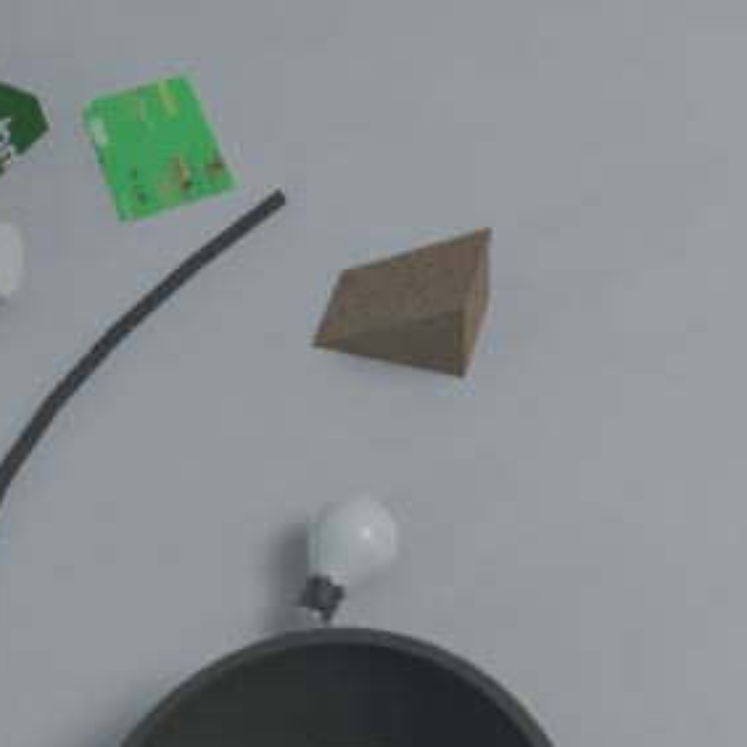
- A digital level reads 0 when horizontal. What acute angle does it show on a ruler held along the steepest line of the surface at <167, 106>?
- approx. 0 deg
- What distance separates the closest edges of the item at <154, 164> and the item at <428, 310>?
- approx. 7.2 cm
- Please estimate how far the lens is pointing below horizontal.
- approx. 54 deg
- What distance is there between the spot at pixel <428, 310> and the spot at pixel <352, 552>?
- approx. 10.2 cm
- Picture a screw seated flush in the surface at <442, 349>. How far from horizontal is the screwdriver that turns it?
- approx. 0 deg
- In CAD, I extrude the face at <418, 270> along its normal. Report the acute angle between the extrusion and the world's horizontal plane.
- approx. 55 deg
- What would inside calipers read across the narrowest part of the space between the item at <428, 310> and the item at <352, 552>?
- approx. 7.2 cm
